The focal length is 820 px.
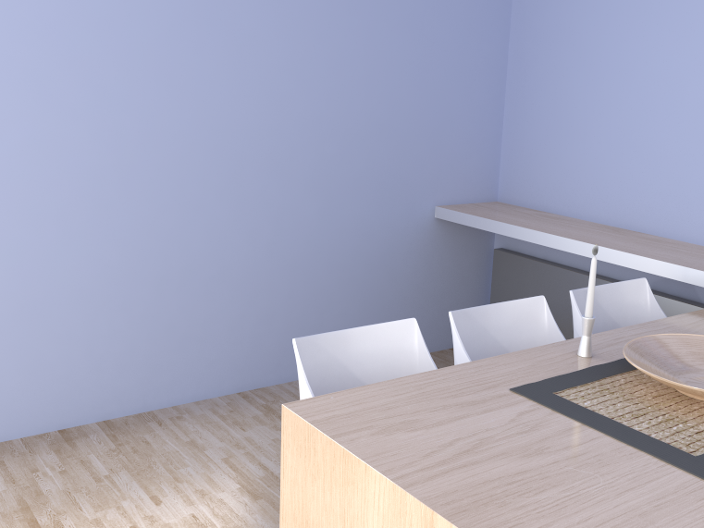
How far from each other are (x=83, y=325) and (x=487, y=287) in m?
2.31

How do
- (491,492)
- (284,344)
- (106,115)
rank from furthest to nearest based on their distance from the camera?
(284,344) → (106,115) → (491,492)

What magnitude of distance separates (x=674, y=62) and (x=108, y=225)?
258 centimetres

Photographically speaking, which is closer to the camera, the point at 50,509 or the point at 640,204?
the point at 50,509

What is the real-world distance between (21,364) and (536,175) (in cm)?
269

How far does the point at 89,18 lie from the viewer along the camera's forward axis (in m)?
3.24

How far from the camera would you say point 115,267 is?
3.51m

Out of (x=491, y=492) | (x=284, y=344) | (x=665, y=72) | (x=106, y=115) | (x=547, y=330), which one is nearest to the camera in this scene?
(x=491, y=492)

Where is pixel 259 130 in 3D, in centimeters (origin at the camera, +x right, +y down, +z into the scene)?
(-42, -61, 375)

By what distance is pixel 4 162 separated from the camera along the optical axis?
10.5 feet

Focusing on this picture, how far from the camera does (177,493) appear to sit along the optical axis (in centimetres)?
304

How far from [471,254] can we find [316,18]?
161cm

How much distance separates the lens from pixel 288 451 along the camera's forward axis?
6.72 ft

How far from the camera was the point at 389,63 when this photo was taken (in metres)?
4.07

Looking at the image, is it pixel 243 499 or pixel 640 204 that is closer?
pixel 243 499

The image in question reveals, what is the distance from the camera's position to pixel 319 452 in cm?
192

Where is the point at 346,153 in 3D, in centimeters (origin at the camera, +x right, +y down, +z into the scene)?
(-3, -54, 403)

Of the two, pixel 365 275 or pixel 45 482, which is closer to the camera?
pixel 45 482

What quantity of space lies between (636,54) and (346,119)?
4.61 ft

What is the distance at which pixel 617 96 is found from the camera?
3906 mm

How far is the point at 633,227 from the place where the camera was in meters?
3.91

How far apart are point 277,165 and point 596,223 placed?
1.61 metres

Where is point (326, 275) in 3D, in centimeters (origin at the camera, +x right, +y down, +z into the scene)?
(-13, 6, 412)
